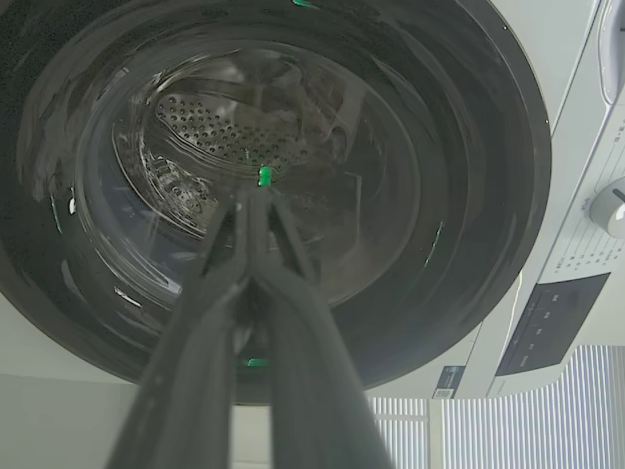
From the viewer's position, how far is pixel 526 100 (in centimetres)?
36.6

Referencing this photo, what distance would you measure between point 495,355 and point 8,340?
0.57 meters

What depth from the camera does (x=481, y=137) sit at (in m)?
0.39

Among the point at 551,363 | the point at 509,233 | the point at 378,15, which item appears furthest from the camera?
the point at 551,363

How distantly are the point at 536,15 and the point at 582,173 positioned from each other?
172mm

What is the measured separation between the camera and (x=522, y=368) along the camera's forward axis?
656 millimetres

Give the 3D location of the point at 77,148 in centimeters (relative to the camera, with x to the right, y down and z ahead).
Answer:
(-20.3, -7.4, 40.4)

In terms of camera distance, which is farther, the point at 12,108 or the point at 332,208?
the point at 332,208

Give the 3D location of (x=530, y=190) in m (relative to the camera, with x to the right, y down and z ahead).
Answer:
(0.176, -0.037, 0.416)

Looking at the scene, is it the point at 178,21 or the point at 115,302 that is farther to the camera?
the point at 115,302

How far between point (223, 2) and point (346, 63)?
3.92 inches

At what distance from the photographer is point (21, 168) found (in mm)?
392

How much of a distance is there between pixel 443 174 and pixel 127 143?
0.28 m

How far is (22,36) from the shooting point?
31.8cm

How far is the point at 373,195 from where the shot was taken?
1.545 ft

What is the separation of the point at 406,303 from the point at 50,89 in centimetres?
37.1

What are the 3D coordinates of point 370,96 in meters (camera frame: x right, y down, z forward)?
(0.046, -0.110, 0.386)

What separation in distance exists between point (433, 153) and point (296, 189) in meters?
0.14

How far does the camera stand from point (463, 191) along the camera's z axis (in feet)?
1.39

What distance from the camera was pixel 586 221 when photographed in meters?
0.51

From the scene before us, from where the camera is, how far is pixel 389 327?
0.51 meters

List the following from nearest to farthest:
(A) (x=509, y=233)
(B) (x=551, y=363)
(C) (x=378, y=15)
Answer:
1. (C) (x=378, y=15)
2. (A) (x=509, y=233)
3. (B) (x=551, y=363)
